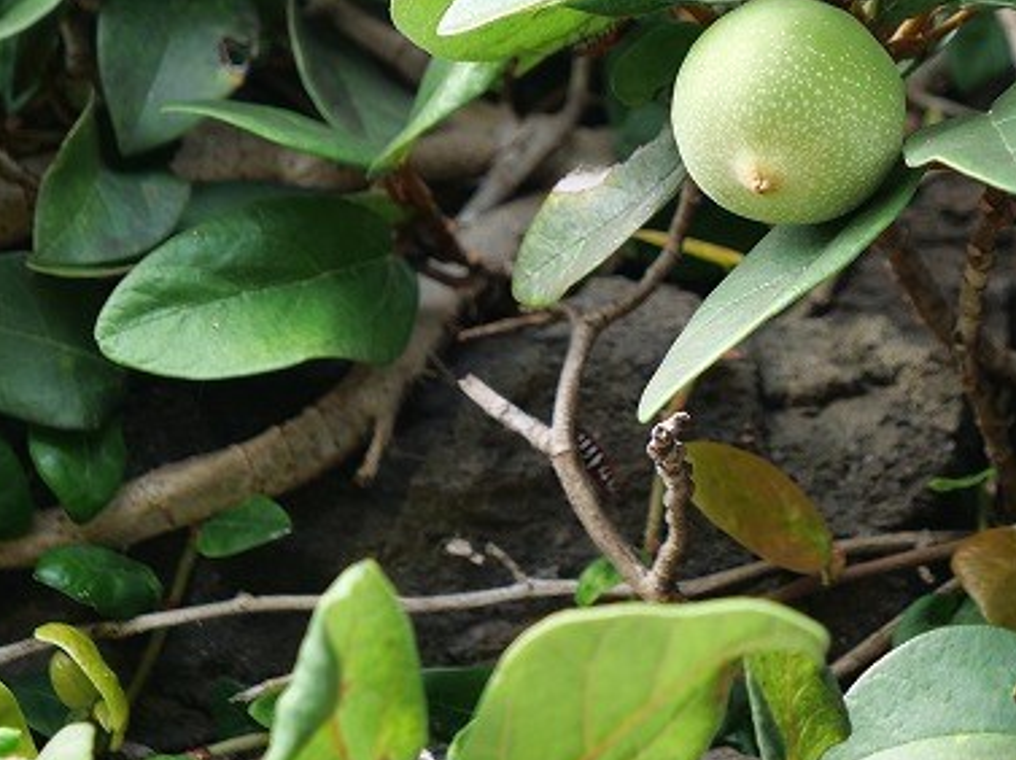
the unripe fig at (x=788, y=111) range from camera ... 16.8 in
